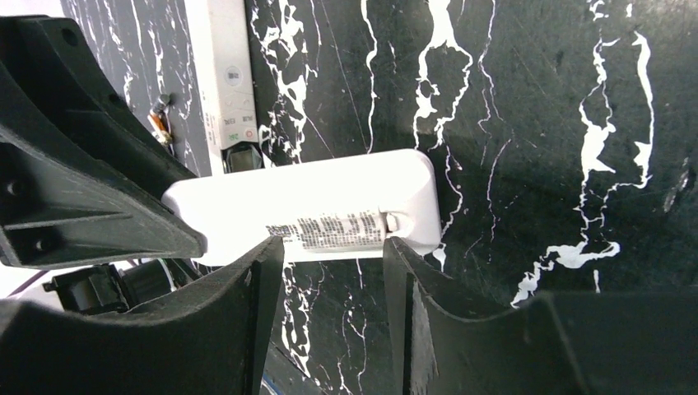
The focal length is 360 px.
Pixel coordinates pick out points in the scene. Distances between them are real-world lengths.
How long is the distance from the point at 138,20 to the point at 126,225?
0.294 meters

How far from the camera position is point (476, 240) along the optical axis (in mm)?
154

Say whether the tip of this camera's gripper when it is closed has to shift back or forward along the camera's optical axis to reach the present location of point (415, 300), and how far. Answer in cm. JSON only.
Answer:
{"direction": "back", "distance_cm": 6.6}

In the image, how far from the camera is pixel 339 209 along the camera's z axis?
14.8 cm

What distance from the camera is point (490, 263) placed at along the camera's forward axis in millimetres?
152

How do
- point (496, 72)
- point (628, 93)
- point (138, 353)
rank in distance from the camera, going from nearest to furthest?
point (138, 353), point (628, 93), point (496, 72)

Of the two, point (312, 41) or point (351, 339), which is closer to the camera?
point (312, 41)

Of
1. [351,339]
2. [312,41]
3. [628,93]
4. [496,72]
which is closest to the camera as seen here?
[628,93]

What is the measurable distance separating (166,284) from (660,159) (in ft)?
1.797

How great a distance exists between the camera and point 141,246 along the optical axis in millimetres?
171

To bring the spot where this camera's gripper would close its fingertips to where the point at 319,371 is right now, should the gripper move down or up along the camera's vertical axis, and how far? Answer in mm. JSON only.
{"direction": "down", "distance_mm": 123}

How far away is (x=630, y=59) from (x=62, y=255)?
23.6 centimetres

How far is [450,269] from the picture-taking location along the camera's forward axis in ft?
0.550

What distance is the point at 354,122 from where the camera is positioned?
18.5cm

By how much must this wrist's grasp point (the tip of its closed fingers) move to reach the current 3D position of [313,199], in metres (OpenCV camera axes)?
(-0.007, -0.018, 0.000)

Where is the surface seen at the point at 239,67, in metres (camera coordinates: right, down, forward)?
(-0.071, -0.087, 0.230)

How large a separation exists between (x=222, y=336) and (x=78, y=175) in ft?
0.387

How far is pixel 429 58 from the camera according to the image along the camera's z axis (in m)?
0.145

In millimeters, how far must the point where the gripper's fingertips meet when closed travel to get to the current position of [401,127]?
63

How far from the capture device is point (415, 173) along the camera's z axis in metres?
0.139

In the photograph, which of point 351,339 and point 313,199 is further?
point 351,339

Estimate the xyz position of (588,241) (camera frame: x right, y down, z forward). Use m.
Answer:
(0.083, 0.014, 0.122)

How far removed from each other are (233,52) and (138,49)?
230mm

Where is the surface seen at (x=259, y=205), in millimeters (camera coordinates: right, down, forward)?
(-40, 2, 157)

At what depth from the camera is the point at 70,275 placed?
1.415 feet

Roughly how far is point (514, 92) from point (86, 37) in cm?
62.3

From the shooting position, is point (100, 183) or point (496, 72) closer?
point (496, 72)
